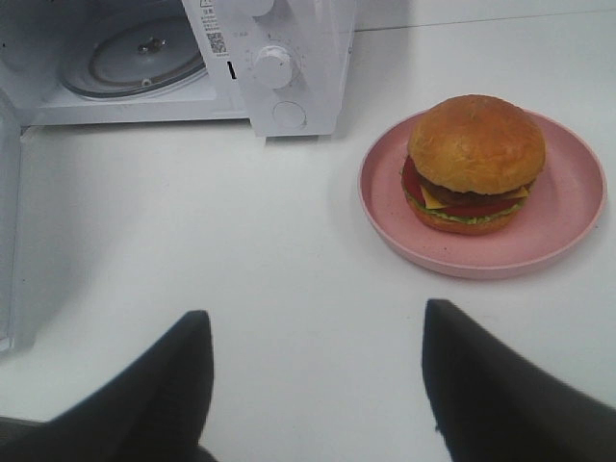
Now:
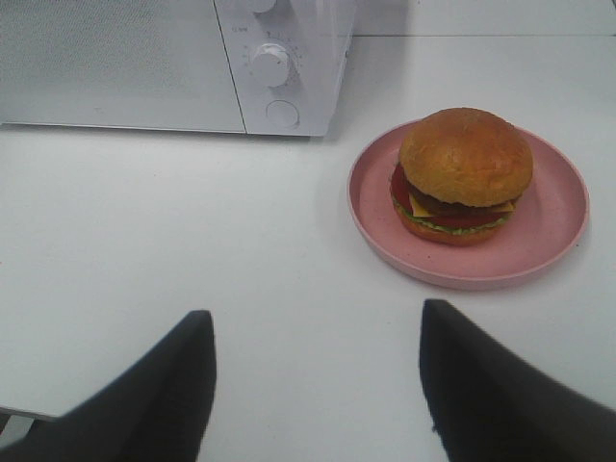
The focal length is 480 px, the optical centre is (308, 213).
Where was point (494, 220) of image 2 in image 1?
[509, 207]
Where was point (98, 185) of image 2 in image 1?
[113, 197]
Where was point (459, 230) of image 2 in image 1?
[474, 219]
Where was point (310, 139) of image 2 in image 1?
[318, 137]
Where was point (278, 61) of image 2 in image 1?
[281, 62]
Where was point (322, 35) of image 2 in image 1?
[323, 33]
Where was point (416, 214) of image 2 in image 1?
[429, 206]
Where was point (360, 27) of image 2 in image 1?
[362, 20]
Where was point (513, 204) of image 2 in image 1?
[527, 189]
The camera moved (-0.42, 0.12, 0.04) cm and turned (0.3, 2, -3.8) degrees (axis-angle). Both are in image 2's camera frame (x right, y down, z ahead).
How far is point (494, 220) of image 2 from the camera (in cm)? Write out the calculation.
Same point in image 1: (509, 207)
Lens distortion: small
With the camera's turn undone = (509, 207) rotated by (-0.3, -2, 3.8) degrees = (489, 222)
Disparity in x = 489 - 494 = -5 px, too small to triangulate
Depth: about 39.4 cm
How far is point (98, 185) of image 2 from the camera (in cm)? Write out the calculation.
Same point in image 1: (113, 197)
Lens distortion: small
With the camera's turn undone = (113, 197) rotated by (-0.3, -2, 3.8) degrees = (95, 186)
Disparity in x = 95 - 98 = -3 px, too small to triangulate
Depth: about 52.3 cm
